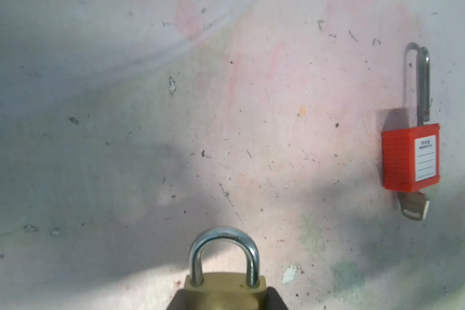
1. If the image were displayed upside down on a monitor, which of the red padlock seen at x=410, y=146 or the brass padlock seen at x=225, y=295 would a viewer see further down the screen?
the red padlock
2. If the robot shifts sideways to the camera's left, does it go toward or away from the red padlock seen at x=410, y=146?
away from
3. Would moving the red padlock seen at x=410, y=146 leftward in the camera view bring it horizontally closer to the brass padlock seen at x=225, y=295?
yes
